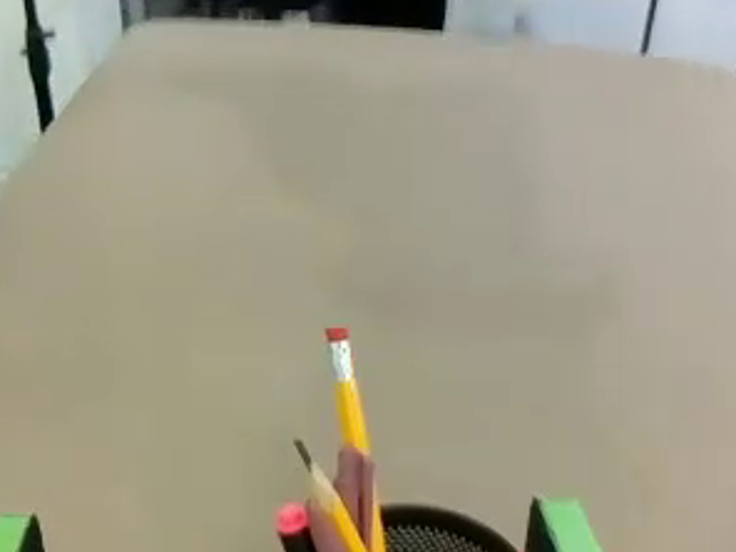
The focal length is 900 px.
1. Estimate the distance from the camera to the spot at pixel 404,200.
614mm
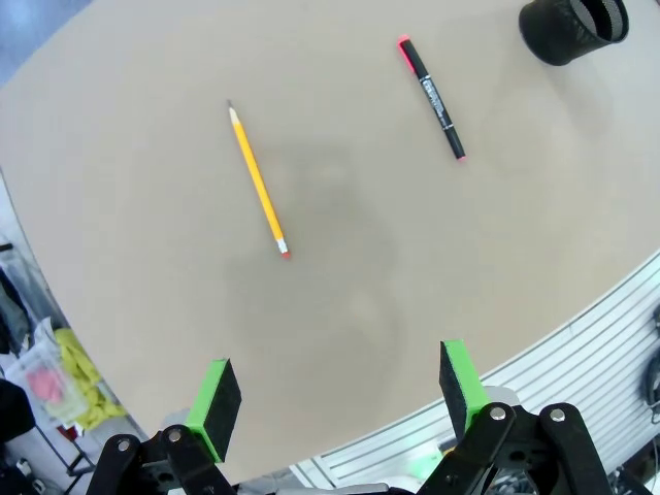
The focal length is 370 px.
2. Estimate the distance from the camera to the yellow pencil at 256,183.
343mm
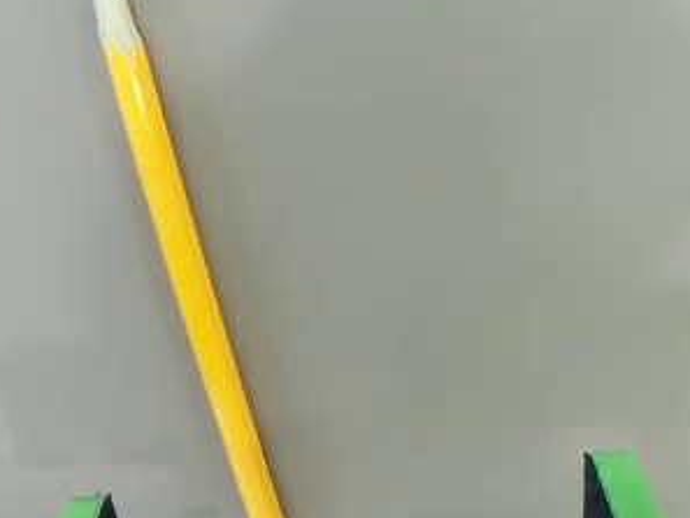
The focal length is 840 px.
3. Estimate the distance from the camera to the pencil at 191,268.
161mm
